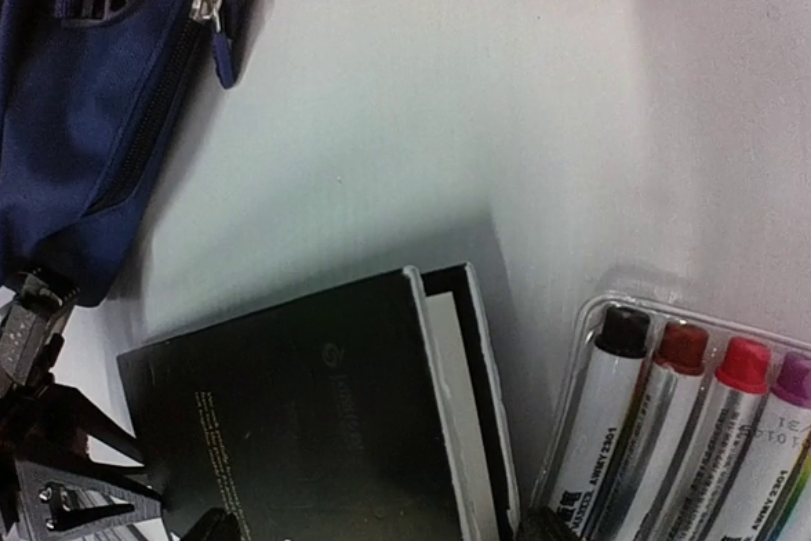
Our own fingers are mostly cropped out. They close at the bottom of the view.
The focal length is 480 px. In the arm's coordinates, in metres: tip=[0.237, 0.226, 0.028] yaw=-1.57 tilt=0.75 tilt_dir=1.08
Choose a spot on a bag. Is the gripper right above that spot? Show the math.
Bag: pixel (76, 51)
Going straight down, the gripper lands at: (397, 531)
Offset right in the image: about -0.108 m
Offset up in the image: about 0.127 m
Image right, in the arm's axes = (cos(yaw), sin(yaw)) = (cos(-1.57), sin(-1.57)) = (0.001, -1.000)
Image up, in the arm's axes = (-sin(yaw), cos(yaw)) = (1.000, 0.001)
Move = offset right * image right + offset up * image up = -0.108 * (0.001, -1.000) + 0.127 * (1.000, 0.001) = (0.127, 0.108) m
Target = tip + move = (0.237, 0.226) + (0.127, 0.108) = (0.364, 0.334) m
Length of the move = sqrt(0.127^2 + 0.108^2) = 0.167 m
Lined up (within 0.02 m)? 0.167 >= 0.02, so no
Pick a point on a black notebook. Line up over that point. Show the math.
Black notebook: pixel (334, 416)
Going straight down, the gripper lands at: (397, 531)
Offset right in the image: about -0.018 m
Offset up in the image: about 0.023 m
Image right, in the arm's axes = (cos(yaw), sin(yaw)) = (cos(-1.57), sin(-1.57)) = (0.001, -1.000)
Image up, in the arm's axes = (-sin(yaw), cos(yaw)) = (1.000, 0.001)
Move = offset right * image right + offset up * image up = -0.018 * (0.001, -1.000) + 0.023 * (1.000, 0.001) = (0.023, 0.018) m
Target = tip + move = (0.237, 0.226) + (0.023, 0.018) = (0.260, 0.244) m
Length of the move = sqrt(0.023^2 + 0.018^2) = 0.029 m
Lined up before moving (within 0.02 m)? 0.029 >= 0.02, so no
